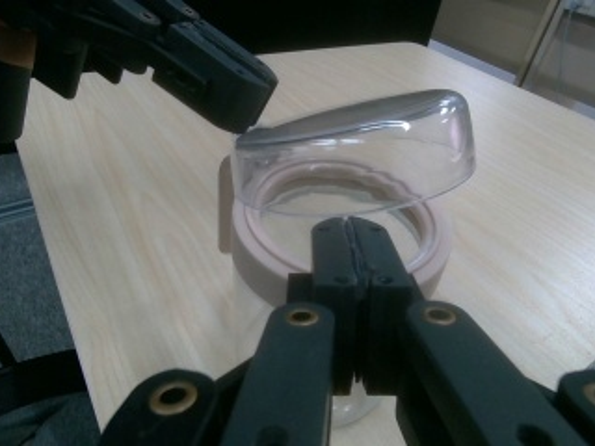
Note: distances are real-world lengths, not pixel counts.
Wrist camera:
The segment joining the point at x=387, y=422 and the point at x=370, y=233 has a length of 0.125 m.
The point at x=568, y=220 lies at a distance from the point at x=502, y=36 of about 1.743 m.
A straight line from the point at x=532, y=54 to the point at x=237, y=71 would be 1.865 m long.
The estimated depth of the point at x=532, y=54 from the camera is 1.605 m.
